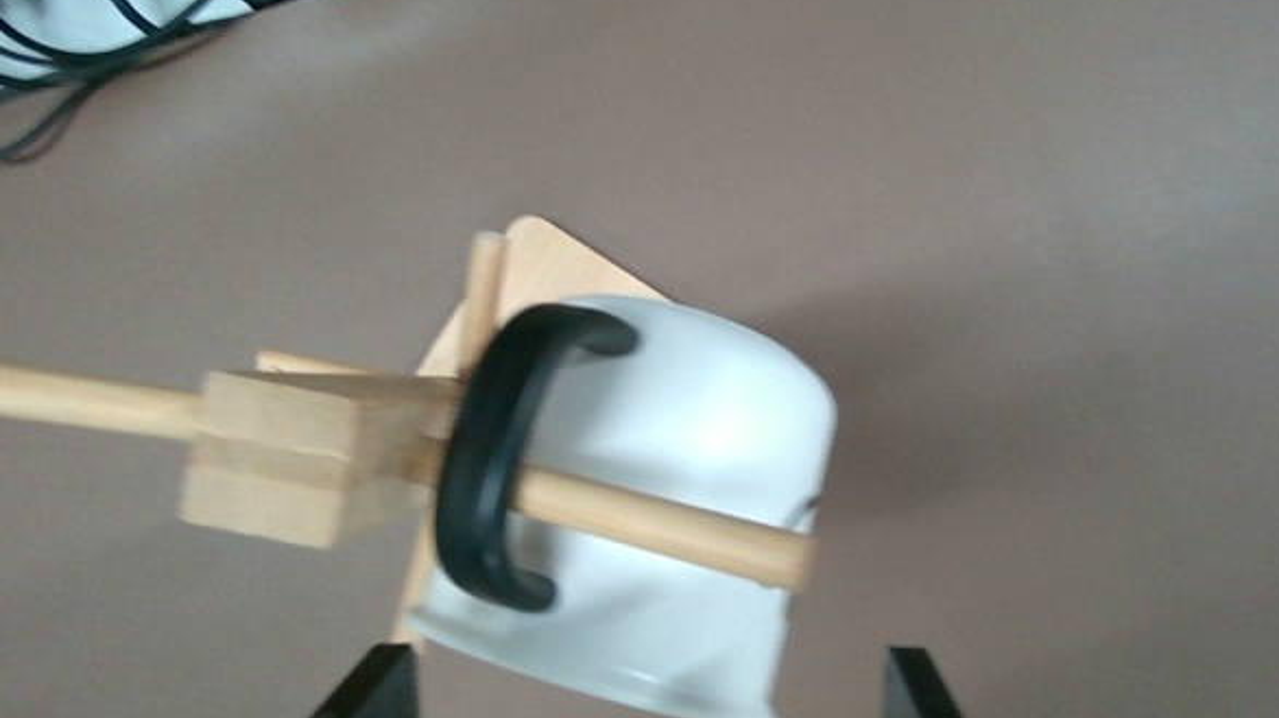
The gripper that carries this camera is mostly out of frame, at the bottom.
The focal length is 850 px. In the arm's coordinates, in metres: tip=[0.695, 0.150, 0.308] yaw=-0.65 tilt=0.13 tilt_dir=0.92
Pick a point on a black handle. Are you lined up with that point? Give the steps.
Black handle: at (507, 389)
Going straight down, the gripper lands at: (656, 679)
Error right in the image ≈ -0.025 m
Error up in the image ≈ 0.059 m
Image right, in the arm's axes = (cos(yaw), sin(yaw)) = (cos(-0.65), sin(-0.65)) = (0.796, -0.605)
Image up, in the arm's axes = (-sin(yaw), cos(yaw)) = (0.605, 0.796)
Move = error right · image right + error up · image up = -0.025 · (0.796, -0.605) + 0.059 · (0.605, 0.796) = (0.016, 0.062) m
New position = tip + move = (0.695, 0.150) + (0.016, 0.062) = (0.711, 0.212) m
Length of the move = √(0.016² + 0.062²) = 0.064 m
Lined up (within 0.02 m)? 0.064 ≥ 0.02, so no
